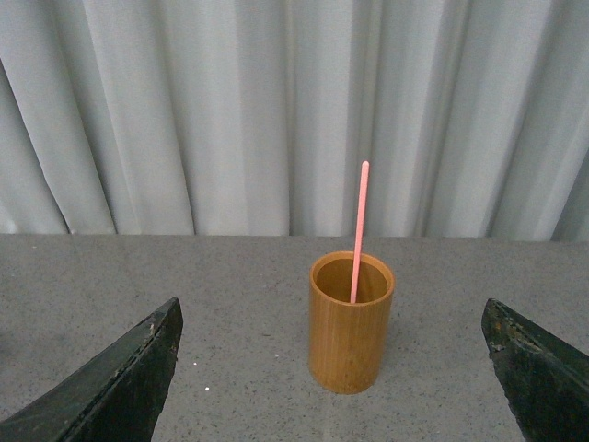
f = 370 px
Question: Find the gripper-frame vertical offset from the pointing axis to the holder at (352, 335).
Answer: You'd move 189 mm down.

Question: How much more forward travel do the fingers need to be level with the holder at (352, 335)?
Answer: Close to 168 mm.

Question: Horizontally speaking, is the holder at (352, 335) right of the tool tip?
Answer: Yep

